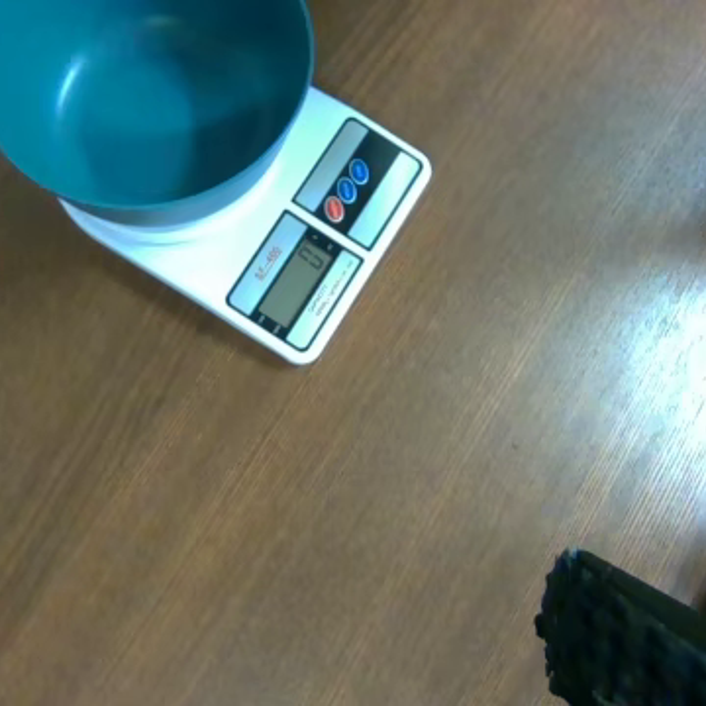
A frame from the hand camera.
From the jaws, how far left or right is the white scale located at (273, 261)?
Maybe 0.8 centimeters to the right.
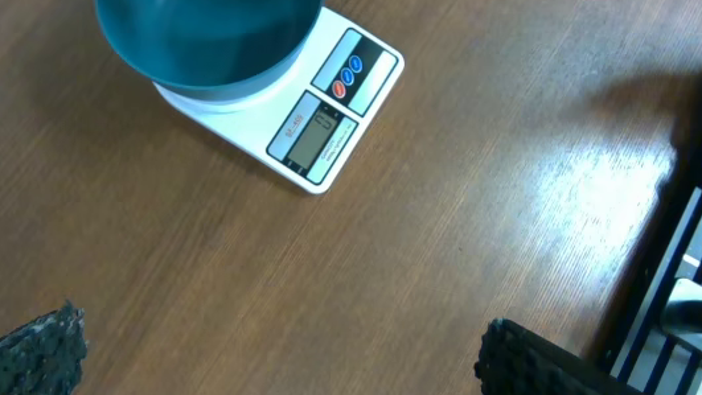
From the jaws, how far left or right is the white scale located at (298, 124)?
Maybe 0.8 centimeters to the right.
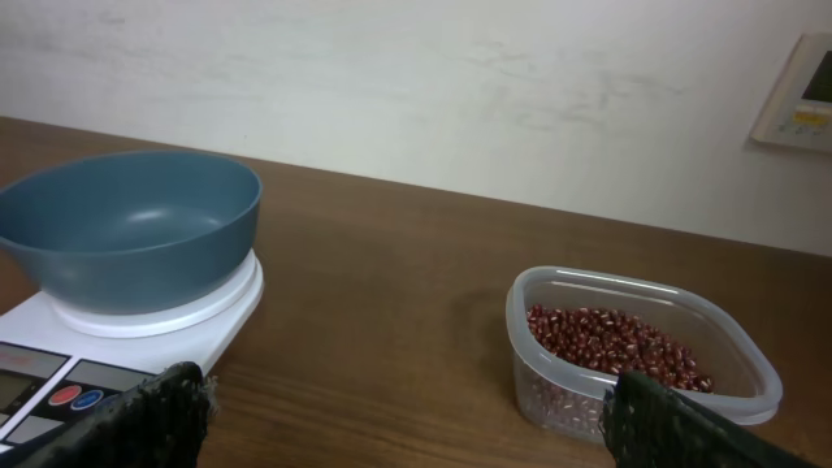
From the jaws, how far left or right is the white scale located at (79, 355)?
Maybe 21.8 centimeters to the left.
